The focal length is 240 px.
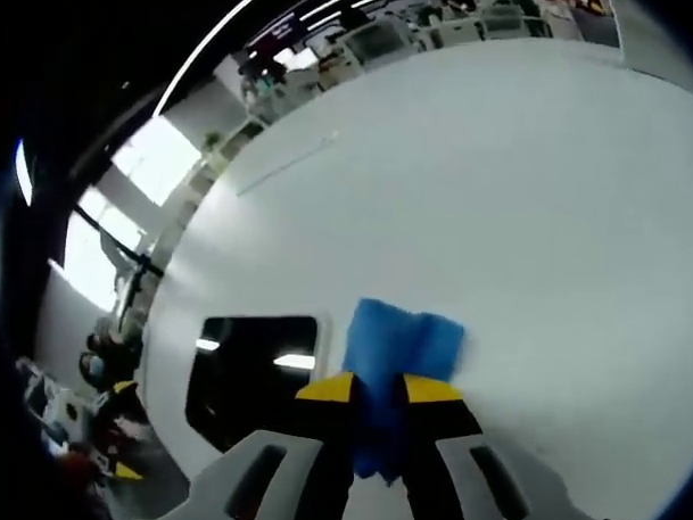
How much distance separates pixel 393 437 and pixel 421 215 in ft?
0.56

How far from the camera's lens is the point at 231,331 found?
9.92 inches

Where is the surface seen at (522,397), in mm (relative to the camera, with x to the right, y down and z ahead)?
(95, 76, 89)

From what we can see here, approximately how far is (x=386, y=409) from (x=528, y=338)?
91 mm

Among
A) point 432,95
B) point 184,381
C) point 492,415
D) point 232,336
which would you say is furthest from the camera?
point 432,95

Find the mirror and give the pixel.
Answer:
(257, 371)

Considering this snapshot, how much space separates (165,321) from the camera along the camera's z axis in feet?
1.47

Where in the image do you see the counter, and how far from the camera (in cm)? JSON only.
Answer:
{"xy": [525, 206], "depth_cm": 14.6}

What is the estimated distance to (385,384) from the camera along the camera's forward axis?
101 millimetres

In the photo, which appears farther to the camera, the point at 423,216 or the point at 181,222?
the point at 181,222

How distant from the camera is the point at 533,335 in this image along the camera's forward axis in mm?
103

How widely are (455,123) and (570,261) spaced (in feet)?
0.74

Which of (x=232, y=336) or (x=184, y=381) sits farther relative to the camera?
(x=184, y=381)

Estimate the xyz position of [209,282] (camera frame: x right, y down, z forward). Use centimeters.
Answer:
(-24.2, 3.7, 37.4)

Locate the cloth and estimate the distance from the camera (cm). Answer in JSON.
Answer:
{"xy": [397, 354], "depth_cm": 11.0}

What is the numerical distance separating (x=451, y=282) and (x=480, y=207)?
71mm

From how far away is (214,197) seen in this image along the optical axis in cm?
76.1

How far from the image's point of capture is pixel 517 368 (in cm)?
10.0

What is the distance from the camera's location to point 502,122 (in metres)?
0.21

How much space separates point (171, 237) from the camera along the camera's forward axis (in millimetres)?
3786
